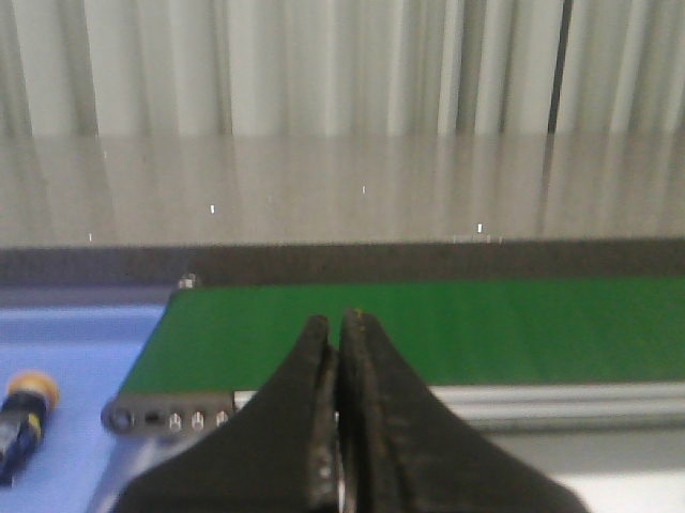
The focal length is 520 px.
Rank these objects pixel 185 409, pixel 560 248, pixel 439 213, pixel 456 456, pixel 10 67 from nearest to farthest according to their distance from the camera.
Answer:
1. pixel 456 456
2. pixel 185 409
3. pixel 560 248
4. pixel 439 213
5. pixel 10 67

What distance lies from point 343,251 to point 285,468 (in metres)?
0.458

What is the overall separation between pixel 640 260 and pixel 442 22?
0.693 meters

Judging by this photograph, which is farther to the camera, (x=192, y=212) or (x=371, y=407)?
(x=192, y=212)

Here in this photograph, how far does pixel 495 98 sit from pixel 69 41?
866mm

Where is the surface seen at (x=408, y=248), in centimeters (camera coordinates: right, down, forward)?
(6.4, 1.6, 52.0)

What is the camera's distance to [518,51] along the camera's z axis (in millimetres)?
1081

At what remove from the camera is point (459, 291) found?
0.462m

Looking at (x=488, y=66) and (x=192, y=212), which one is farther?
(x=488, y=66)

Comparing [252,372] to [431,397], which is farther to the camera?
[252,372]

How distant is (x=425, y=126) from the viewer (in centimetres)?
113.3

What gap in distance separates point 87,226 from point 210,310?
21.8cm

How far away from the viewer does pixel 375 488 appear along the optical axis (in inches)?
2.77

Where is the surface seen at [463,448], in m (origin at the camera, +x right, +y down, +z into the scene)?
(0.016, 0.028, 0.068)

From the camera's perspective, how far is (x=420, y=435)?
0.071 metres

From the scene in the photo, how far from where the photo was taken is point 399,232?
21.39 inches

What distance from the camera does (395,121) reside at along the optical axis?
1114 millimetres

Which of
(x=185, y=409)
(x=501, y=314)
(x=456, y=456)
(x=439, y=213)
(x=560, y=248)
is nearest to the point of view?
(x=456, y=456)

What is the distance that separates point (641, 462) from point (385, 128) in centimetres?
85.6

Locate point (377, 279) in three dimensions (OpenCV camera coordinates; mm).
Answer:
(34, 47, 530)

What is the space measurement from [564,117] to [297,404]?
1.189 meters

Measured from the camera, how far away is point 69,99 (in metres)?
1.077

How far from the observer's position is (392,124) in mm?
1124
